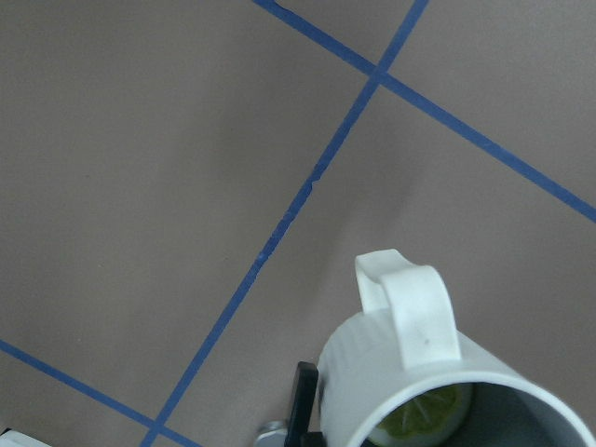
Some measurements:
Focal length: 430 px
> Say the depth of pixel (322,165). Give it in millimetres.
approx. 370 mm
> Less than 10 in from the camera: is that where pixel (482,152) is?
no
